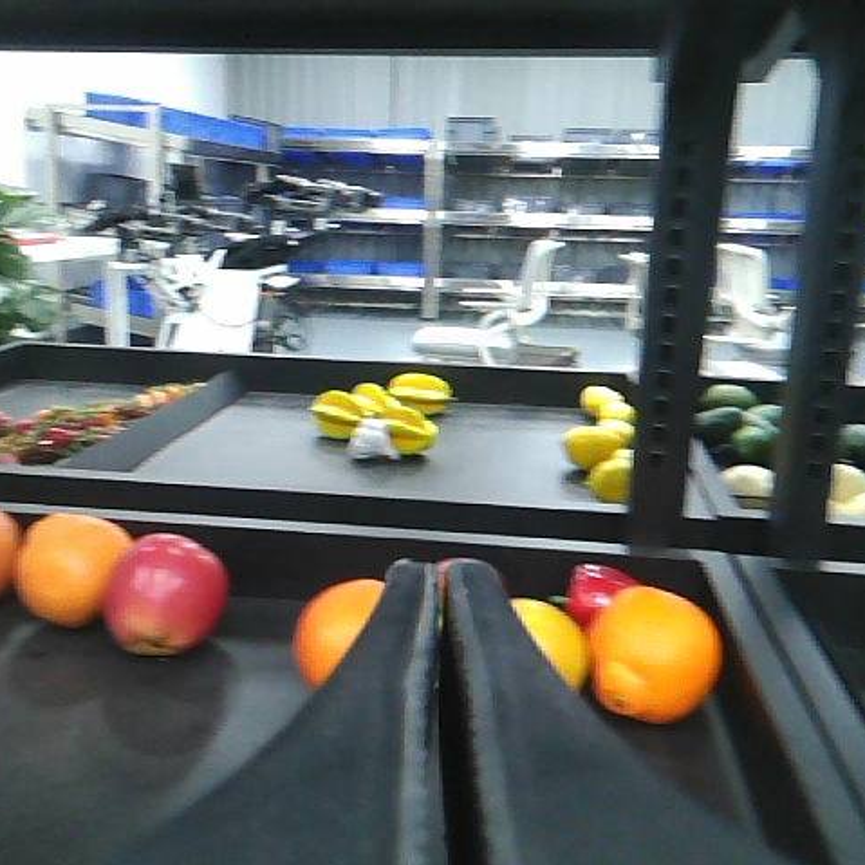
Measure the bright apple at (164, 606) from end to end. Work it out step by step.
Physical size ≈ 9.2 cm
Edges: (151, 654), (183, 537)
Size in pixels = √((183 − 151)² + (654 − 537)²) = 121 px
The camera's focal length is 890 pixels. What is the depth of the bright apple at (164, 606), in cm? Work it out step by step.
Distance = focal length × physical size / size in pixels = 890 × 9.2 / 121 = 67.7 cm
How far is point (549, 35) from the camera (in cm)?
97.0
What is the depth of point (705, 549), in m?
0.876
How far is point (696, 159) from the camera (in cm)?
72.3
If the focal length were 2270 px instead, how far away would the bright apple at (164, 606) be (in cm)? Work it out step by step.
Distance = focal length × physical size / size in pixels = 2270 × 9.2 / 121 = 172.6 cm
